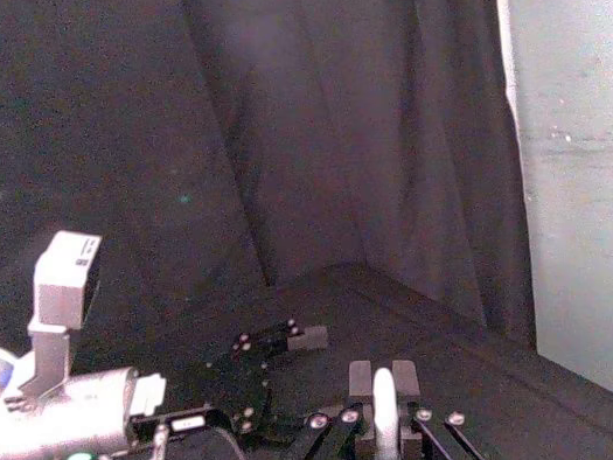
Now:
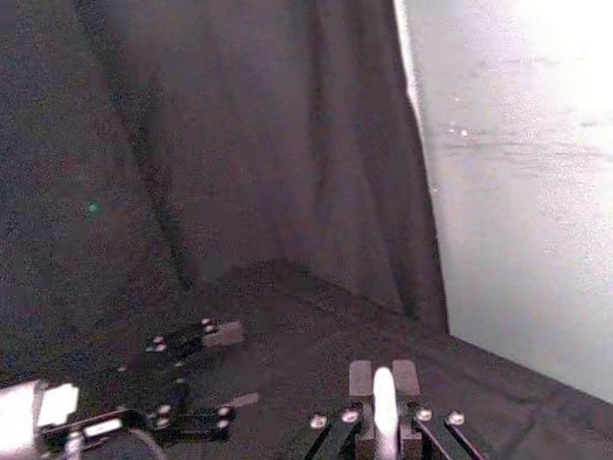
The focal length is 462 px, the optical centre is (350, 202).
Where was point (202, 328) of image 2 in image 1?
[287, 329]
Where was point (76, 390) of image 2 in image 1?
[164, 381]
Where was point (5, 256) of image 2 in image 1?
[106, 243]
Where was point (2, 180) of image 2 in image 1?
[109, 170]
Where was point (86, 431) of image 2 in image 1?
[173, 425]
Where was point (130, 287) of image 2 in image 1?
[216, 279]
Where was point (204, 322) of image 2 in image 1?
[290, 324]
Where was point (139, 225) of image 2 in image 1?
[228, 219]
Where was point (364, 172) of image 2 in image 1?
[454, 175]
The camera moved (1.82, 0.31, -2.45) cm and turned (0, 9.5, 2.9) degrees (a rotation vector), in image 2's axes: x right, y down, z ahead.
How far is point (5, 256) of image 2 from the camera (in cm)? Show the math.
In image 1: (106, 243)
Lens distortion: small
Corrected for the turn = (106, 243) rotated by (0, -9.5, -2.9) degrees = (0, 263)
Disparity in y = 263 - 256 = 7 px, too small to triangulate
Depth ≈ 65.9 cm
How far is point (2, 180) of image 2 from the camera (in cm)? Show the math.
In image 1: (109, 170)
Lens distortion: small
Corrected for the turn = (109, 170) rotated by (0, -9.5, -2.9) degrees = (0, 182)
Disparity in x = 0 - 2 = -2 px, too small to triangulate
Depth ≈ 64.2 cm
